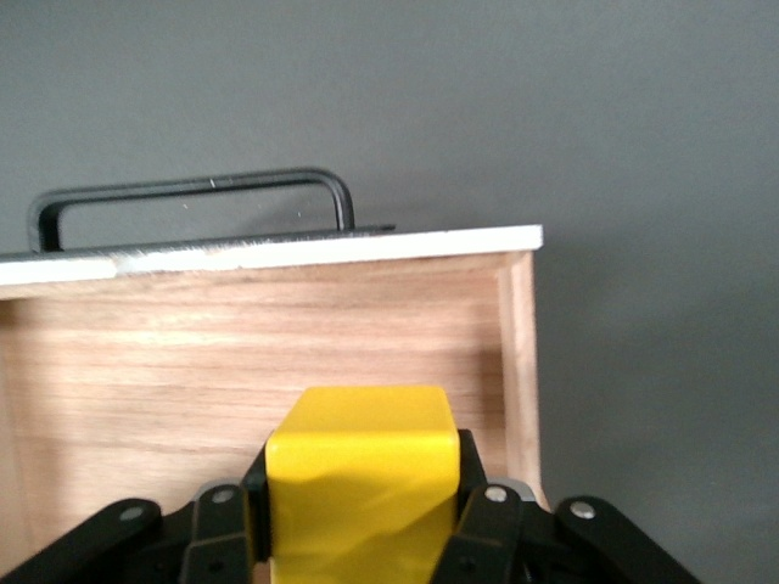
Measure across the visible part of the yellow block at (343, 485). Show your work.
True size ~ 5.0 cm
Opposite edges: (269, 485), (457, 485)
Size in pixels = 457 - 269 = 188 px
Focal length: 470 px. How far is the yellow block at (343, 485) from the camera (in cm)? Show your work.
Distance = focal length * true size / size in pixels = 470 * 5.0 / 188 = 12.5 cm
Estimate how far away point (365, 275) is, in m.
0.26
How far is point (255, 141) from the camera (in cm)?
36.3
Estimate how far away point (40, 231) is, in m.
0.23
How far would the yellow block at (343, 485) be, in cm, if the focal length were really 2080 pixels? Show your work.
Distance = focal length * true size / size in pixels = 2080 * 5.0 / 188 = 55.3 cm
